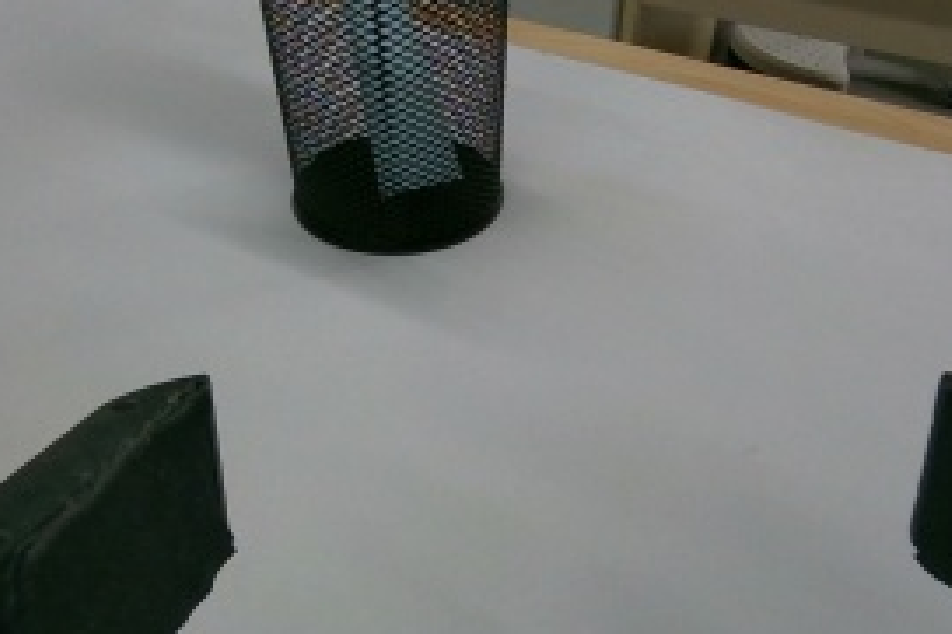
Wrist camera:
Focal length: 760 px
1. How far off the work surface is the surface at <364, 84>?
Its height is 6.1 centimetres.
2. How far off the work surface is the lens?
It's 15.8 centimetres up.
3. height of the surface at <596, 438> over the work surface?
Its height is 0.0 centimetres.
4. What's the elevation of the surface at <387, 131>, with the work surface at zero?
Its height is 4.6 centimetres.
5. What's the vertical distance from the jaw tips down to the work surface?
I'd estimate 7.8 centimetres.
